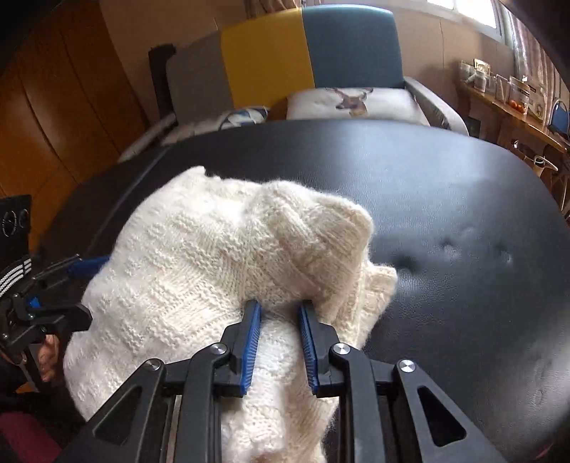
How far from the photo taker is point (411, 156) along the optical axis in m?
0.254

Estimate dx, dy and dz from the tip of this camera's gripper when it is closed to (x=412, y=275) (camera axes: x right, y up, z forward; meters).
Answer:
(0.110, 0.014, 0.031)

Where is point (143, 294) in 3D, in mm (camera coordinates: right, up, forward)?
(-83, -28, 113)

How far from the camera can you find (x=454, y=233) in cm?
17.1

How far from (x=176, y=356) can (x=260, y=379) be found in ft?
0.146

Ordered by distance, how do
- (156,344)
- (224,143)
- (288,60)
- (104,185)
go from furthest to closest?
(288,60)
(104,185)
(224,143)
(156,344)

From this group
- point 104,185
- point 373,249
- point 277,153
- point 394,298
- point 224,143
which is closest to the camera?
point 394,298

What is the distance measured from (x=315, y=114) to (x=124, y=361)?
2.485ft

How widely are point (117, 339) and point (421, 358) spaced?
20.4cm

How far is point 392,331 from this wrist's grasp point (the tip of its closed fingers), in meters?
0.085

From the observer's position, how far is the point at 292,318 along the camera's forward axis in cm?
11.0

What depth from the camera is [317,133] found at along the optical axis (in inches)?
13.30

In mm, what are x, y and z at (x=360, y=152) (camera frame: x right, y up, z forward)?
(114, 137, 278)

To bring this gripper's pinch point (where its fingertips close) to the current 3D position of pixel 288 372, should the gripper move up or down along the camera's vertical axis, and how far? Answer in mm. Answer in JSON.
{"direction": "down", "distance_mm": 21}

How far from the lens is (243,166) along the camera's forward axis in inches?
12.47

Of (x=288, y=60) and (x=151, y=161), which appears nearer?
(x=151, y=161)

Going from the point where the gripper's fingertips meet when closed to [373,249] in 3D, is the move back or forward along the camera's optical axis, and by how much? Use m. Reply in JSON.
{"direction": "forward", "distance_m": 0.055}

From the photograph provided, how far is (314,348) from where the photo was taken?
0.076 metres

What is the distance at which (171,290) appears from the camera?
0.115 metres

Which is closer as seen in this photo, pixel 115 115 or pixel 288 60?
pixel 288 60

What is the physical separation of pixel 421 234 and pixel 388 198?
0.057 metres

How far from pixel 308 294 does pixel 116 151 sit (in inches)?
64.23

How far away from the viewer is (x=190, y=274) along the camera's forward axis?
0.122 metres

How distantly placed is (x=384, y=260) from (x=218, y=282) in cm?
13.7

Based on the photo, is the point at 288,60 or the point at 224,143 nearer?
the point at 224,143

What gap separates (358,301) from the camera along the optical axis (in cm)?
12.2

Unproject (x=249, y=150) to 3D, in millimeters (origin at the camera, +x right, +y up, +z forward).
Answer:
(-52, 167, 346)
